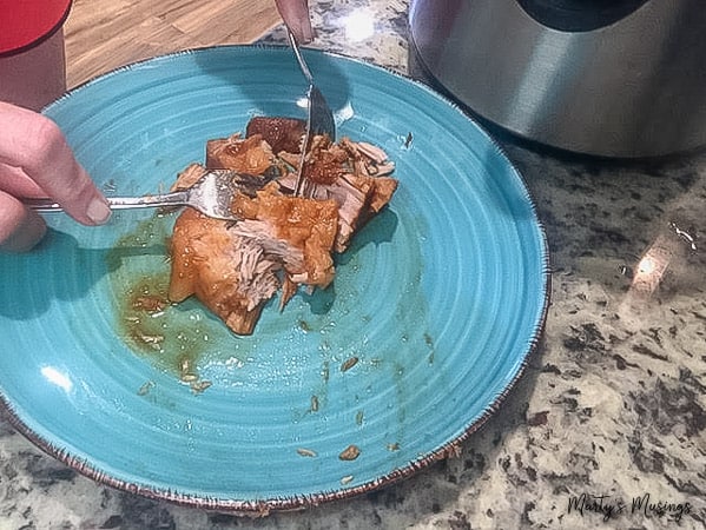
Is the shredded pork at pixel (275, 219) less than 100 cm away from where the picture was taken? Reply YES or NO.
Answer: YES
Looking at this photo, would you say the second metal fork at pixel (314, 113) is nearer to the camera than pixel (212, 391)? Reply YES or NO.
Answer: NO
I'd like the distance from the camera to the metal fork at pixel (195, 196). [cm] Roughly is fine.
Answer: 69 cm.
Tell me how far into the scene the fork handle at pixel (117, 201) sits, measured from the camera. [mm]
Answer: That's 675 mm.
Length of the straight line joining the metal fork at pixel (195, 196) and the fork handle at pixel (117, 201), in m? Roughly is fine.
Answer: Straight line: 0.04 m.
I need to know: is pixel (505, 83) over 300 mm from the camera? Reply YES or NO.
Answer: YES
